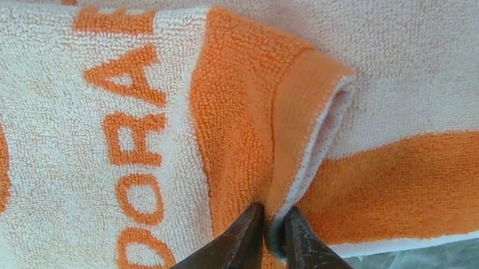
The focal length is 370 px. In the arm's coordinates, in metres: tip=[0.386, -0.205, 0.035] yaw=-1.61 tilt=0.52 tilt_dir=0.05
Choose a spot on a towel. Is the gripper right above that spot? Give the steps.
Towel: at (135, 109)
Where the gripper would land: (273, 211)
Gap right in the picture ≈ -0.057 m
Gap up in the picture ≈ 0.039 m
Picture right, in the arm's axes = (cos(yaw), sin(yaw)) = (cos(-1.61), sin(-1.61)) = (-0.039, -0.999)
Picture up, in the arm's axes = (-sin(yaw), cos(yaw)) = (0.999, -0.039)
Move = gap right × picture right + gap up × picture up = -0.057 × (-0.039, -0.999) + 0.039 × (0.999, -0.039) = (0.041, 0.055) m
Goal = tip + move = (0.386, -0.205) + (0.041, 0.055) = (0.427, -0.150) m
Length of the move = √(0.041² + 0.055²) = 0.069 m
Lined up (within 0.02 m)? 0.069 ≥ 0.02, so no
